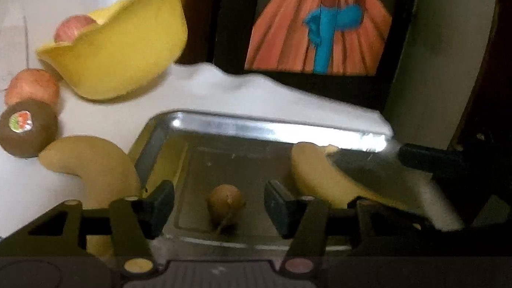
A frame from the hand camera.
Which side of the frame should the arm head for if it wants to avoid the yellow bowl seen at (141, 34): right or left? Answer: right
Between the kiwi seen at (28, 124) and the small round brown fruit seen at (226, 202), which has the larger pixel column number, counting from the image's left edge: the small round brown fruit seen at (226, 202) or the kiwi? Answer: the small round brown fruit
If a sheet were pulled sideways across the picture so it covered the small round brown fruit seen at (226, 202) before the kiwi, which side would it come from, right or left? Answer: right
